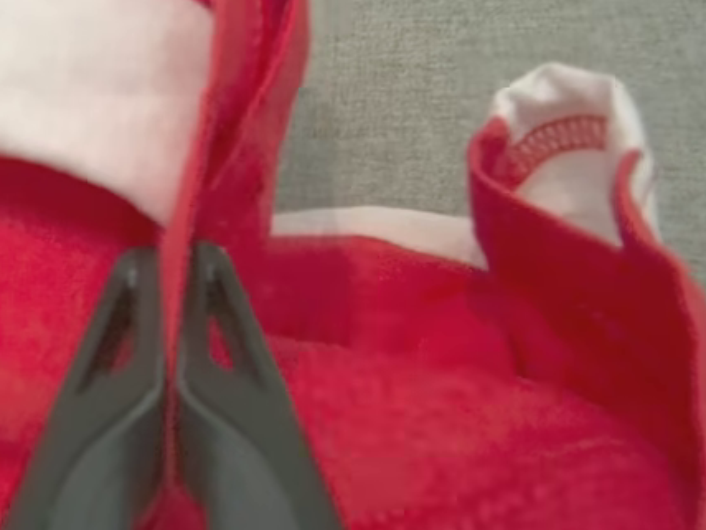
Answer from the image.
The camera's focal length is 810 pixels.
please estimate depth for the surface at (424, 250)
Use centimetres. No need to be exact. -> roughly 16 cm
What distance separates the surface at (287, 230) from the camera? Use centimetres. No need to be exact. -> roughly 17 cm
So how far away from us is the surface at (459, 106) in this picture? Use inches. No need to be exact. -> roughly 7 in
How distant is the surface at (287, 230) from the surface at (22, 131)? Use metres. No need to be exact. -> roughly 0.07 m
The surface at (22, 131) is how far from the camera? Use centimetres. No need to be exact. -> roughly 10 cm
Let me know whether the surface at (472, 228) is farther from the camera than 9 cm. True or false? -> true
